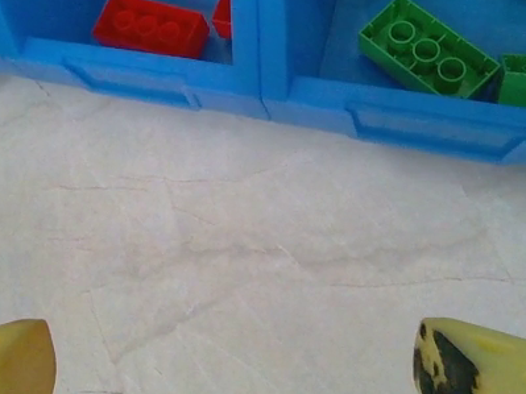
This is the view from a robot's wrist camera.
Which side edge of the image, right or left, would the green lego located at (405, 40) reach if pushed sideways along the longest route out?
A: left
B: right
A
Would turning the camera right reduce the error in centring the green lego located at (405, 40)?
A: yes
B: no
A
